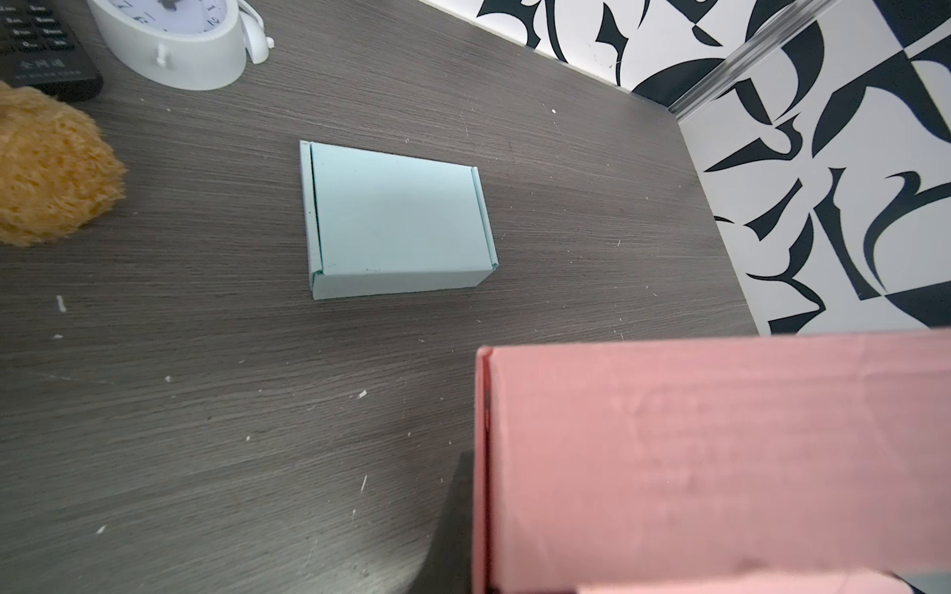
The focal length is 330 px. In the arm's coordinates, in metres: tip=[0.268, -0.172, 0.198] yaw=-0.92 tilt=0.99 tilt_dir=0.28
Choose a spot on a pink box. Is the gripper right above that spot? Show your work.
Pink box: pixel (678, 465)
Spot straight below the gripper: (484, 475)
Error right in the picture ≈ 0.011 m
Error up in the picture ≈ 0.004 m
Picture right, in the arm's axes = (cos(yaw), sin(yaw)) = (cos(-0.92), sin(-0.92)) = (0.606, -0.796)
Picture up, in the arm's axes = (-sin(yaw), cos(yaw)) = (0.796, 0.606)
Move = error right × picture right + error up × picture up = 0.011 × (0.606, -0.796) + 0.004 × (0.796, 0.606) = (0.010, -0.006) m
Goal = tip + move = (0.268, -0.172) + (0.010, -0.006) = (0.278, -0.178) m
Length of the move = √(0.010² + (-0.006)²) = 0.012 m
Lined up (within 0.02 m)? 0.012 < 0.02, so yes
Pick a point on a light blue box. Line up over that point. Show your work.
Light blue box: pixel (397, 215)
Spot straight below the gripper: (484, 475)
Error right in the picture ≈ -0.003 m
Error up in the picture ≈ 0.168 m
Picture right, in the arm's axes = (cos(yaw), sin(yaw)) = (cos(-0.92), sin(-0.92)) = (0.606, -0.796)
Picture up, in the arm's axes = (-sin(yaw), cos(yaw)) = (0.796, 0.606)
Move = error right × picture right + error up × picture up = -0.003 × (0.606, -0.796) + 0.168 × (0.796, 0.606) = (0.132, 0.104) m
Goal = tip + move = (0.268, -0.172) + (0.132, 0.104) = (0.400, -0.068) m
Length of the move = √(0.132² + 0.104²) = 0.168 m
Lined up before moving (within 0.02 m)? 0.168 ≥ 0.02, so no
